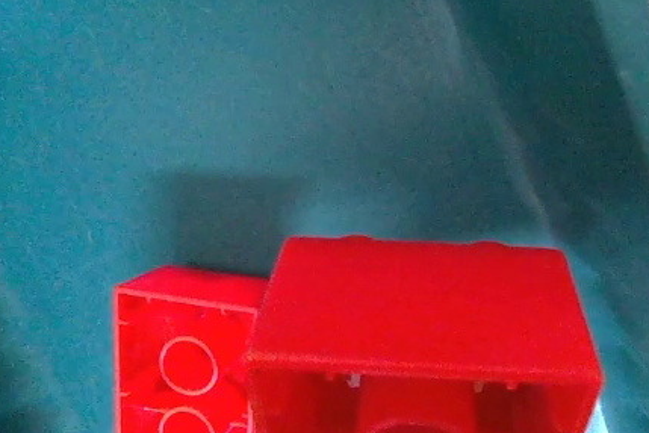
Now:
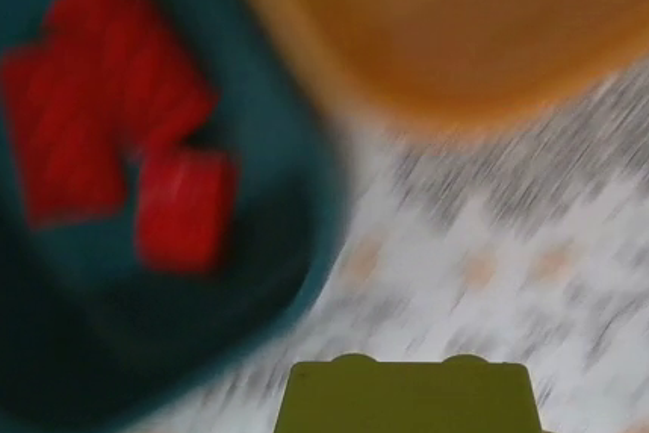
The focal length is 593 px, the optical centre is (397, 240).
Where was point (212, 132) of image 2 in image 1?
hidden
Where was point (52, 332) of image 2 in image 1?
out of view
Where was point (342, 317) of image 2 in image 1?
out of view
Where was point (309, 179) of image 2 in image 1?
out of view
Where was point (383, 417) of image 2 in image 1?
moved
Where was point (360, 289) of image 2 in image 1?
out of view
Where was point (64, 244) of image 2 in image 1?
out of view
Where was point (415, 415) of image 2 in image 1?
moved
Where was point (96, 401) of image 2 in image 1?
out of view
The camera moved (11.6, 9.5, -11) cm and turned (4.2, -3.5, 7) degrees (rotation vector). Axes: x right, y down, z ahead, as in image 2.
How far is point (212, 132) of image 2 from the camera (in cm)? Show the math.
Same point in image 1: hidden, so can't triangulate
Depth: about 24.2 cm
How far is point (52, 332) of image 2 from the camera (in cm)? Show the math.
Same point in image 1: out of view, so can't triangulate
Depth: about 24.6 cm
